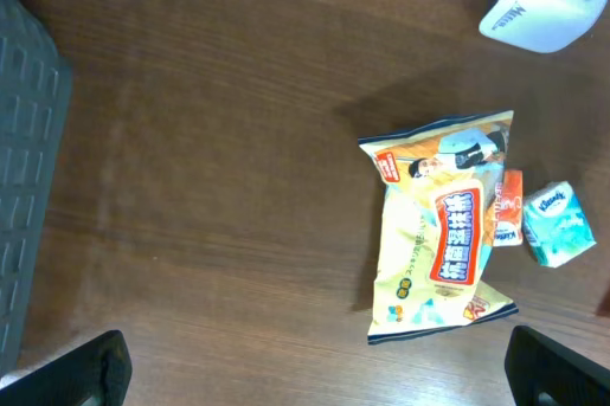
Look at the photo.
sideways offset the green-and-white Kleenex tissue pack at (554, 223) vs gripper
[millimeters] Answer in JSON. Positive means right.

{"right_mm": 231}

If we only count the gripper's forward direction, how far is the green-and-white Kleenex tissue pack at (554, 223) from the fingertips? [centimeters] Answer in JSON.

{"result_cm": 26.6}

